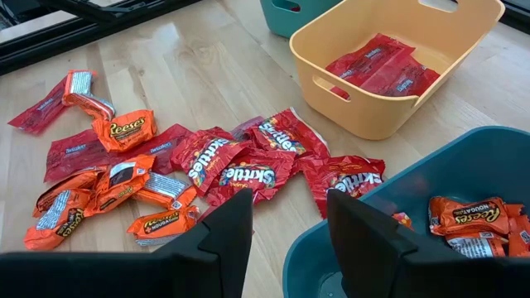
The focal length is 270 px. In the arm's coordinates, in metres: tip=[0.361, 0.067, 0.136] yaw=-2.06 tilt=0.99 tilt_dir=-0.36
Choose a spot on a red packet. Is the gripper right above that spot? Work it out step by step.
Red packet: at (34, 120)
Spot straight below the gripper: (304, 245)
Gap right in the picture ≈ -0.368 m
Gap up in the picture ≈ 0.206 m
Picture right, in the arm's axes = (cos(yaw), sin(yaw)) = (cos(-2.06), sin(-2.06)) = (-0.470, -0.883)
Picture up, in the arm's axes = (-sin(yaw), cos(yaw)) = (0.883, -0.470)
Move = gap right × picture right + gap up × picture up = -0.368 × (-0.470, -0.883) + 0.206 × (0.883, -0.470) = (0.355, 0.228) m
Target = tip + move = (0.361, 0.067) + (0.355, 0.228) = (0.716, 0.295) m
Distance to move = √(0.355² + 0.228²) = 0.422 m
Lined up (within 0.02 m)? 0.422 ≥ 0.02, so no
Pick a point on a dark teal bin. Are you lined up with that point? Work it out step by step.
Dark teal bin: at (475, 170)
Spot straight below the gripper: (304, 245)
Gap right in the picture ≈ 0.141 m
Gap up in the picture ≈ 0.066 m
Picture right, in the arm's axes = (cos(yaw), sin(yaw)) = (cos(-2.06), sin(-2.06)) = (-0.470, -0.883)
Picture up, in the arm's axes = (-sin(yaw), cos(yaw)) = (0.883, -0.470)
Move = gap right × picture right + gap up × picture up = 0.141 × (-0.470, -0.883) + 0.066 × (0.883, -0.470) = (-0.008, -0.156) m
Target = tip + move = (0.361, 0.067) + (-0.008, -0.156) = (0.353, -0.089) m
Distance to move = √((-0.008)² + (-0.156)²) = 0.156 m
Lined up (within 0.02 m)? 0.156 ≥ 0.02, so no
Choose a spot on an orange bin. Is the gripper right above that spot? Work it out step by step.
Orange bin: at (444, 33)
Spot straight below the gripper: (304, 245)
Gap right in the picture ≈ 0.190 m
Gap up in the picture ≈ 0.263 m
Picture right, in the arm's axes = (cos(yaw), sin(yaw)) = (cos(-2.06), sin(-2.06)) = (-0.470, -0.883)
Picture up, in the arm's axes = (-sin(yaw), cos(yaw)) = (0.883, -0.470)
Move = gap right × picture right + gap up × picture up = 0.190 × (-0.470, -0.883) + 0.263 × (0.883, -0.470) = (0.143, -0.291) m
Target = tip + move = (0.361, 0.067) + (0.143, -0.291) = (0.504, -0.224) m
Distance to move = √(0.143² + (-0.291)²) = 0.324 m
Lined up (within 0.02 m)? 0.324 ≥ 0.02, so no
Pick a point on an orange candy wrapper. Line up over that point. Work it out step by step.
Orange candy wrapper: at (60, 220)
Spot straight below the gripper: (304, 245)
Gap right in the picture ≈ -0.240 m
Gap up in the picture ≈ 0.049 m
Picture right, in the arm's axes = (cos(yaw), sin(yaw)) = (cos(-2.06), sin(-2.06)) = (-0.470, -0.883)
Picture up, in the arm's axes = (-sin(yaw), cos(yaw)) = (0.883, -0.470)
Move = gap right × picture right + gap up × picture up = -0.240 × (-0.470, -0.883) + 0.049 × (0.883, -0.470) = (0.156, 0.189) m
Target = tip + move = (0.361, 0.067) + (0.156, 0.189) = (0.517, 0.256) m
Distance to move = √(0.156² + 0.189²) = 0.245 m
Lined up to begin with (within 0.02 m)? 0.245 ≥ 0.02, so no
